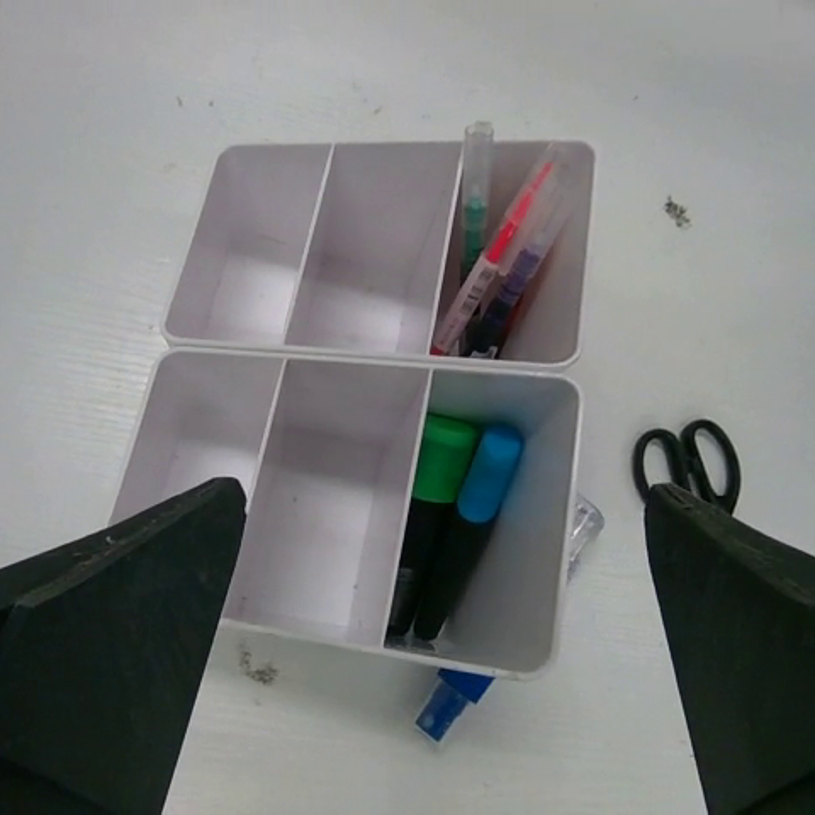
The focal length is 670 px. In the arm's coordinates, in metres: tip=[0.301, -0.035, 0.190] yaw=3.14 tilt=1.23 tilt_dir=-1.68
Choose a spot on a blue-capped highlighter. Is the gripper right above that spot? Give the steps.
Blue-capped highlighter: at (489, 479)
Going straight down, the gripper lands at: (384, 542)
Error right in the image ≈ 0.040 m
Error up in the image ≈ 0.026 m
Image right, in the arm's axes = (cos(yaw), sin(yaw)) = (cos(3.14), sin(3.14)) = (-1.000, 0.002)
Image up, in the arm's axes = (-sin(yaw), cos(yaw)) = (-0.002, -1.000)
Move = error right × image right + error up × image up = 0.040 × (-1.000, 0.002) + 0.026 × (-0.002, -1.000) = (-0.040, -0.026) m
Target = tip + move = (0.301, -0.035) + (-0.040, -0.026) = (0.261, -0.061) m
Distance to move = √((-0.040)² + (-0.026)²) = 0.048 m
Lined up (within 0.02 m)? 0.048 ≥ 0.02, so no
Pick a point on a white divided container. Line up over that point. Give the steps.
White divided container: at (314, 433)
Going straight down, the gripper lands at: (384, 542)
Error right in the image ≈ -0.022 m
Error up in the image ≈ 0.058 m
Image right, in the arm's axes = (cos(yaw), sin(yaw)) = (cos(3.14), sin(3.14)) = (-1.000, 0.002)
Image up, in the arm's axes = (-sin(yaw), cos(yaw)) = (-0.002, -1.000)
Move = error right × image right + error up × image up = -0.022 × (-1.000, 0.002) + 0.058 × (-0.002, -1.000) = (0.022, -0.058) m
Target = tip + move = (0.301, -0.035) + (0.022, -0.058) = (0.323, -0.093) m
Distance to move = √(0.022² + (-0.058)²) = 0.062 m
Lined up before moving (within 0.02 m)? 0.062 ≥ 0.02, so no
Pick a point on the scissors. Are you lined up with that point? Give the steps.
Scissors: at (685, 459)
Going straight down, the gripper lands at: (384, 542)
Error right in the image ≈ 0.177 m
Error up in the image ≈ 0.063 m
Image right, in the arm's axes = (cos(yaw), sin(yaw)) = (cos(3.14), sin(3.14)) = (-1.000, 0.002)
Image up, in the arm's axes = (-sin(yaw), cos(yaw)) = (-0.002, -1.000)
Move = error right × image right + error up × image up = 0.177 × (-1.000, 0.002) + 0.063 × (-0.002, -1.000) = (-0.177, -0.063) m
Target = tip + move = (0.301, -0.035) + (-0.177, -0.063) = (0.124, -0.098) m
Distance to move = √((-0.177)² + (-0.063)²) = 0.188 m
Lined up (within 0.02 m)? 0.188 ≥ 0.02, so no
